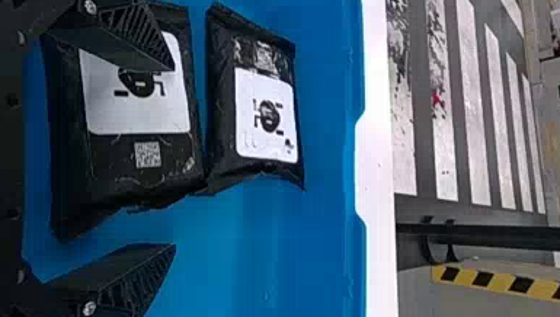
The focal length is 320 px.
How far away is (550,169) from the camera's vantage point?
4.592 metres

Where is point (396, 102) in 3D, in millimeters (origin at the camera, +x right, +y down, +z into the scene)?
(742, -358, 1988)

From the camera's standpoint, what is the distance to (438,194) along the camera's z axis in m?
2.241

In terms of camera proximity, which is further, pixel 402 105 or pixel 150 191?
pixel 402 105

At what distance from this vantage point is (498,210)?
3112mm

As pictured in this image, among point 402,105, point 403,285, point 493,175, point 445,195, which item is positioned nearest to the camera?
point 403,285

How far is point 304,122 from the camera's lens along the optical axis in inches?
10.46

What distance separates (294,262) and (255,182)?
0.072m

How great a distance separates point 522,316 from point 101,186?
2201mm

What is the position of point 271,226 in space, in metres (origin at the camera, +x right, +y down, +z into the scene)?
(-0.007, 0.056, 0.265)

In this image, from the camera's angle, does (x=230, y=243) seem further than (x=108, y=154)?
Yes

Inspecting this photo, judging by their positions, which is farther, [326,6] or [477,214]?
[477,214]

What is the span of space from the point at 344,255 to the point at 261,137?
105 mm

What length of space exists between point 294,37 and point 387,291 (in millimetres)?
310

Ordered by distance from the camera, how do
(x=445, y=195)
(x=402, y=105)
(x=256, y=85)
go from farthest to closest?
1. (x=445, y=195)
2. (x=402, y=105)
3. (x=256, y=85)

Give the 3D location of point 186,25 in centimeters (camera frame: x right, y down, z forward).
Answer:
(-6.5, -9.4, 22.2)

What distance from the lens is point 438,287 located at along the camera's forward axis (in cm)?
198.2

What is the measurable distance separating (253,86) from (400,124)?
6.357 feet

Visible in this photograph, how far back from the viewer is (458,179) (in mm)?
2529

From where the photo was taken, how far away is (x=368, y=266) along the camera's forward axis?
358 mm

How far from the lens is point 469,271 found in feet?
6.154

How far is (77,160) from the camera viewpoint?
164mm

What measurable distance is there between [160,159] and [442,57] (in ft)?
9.573
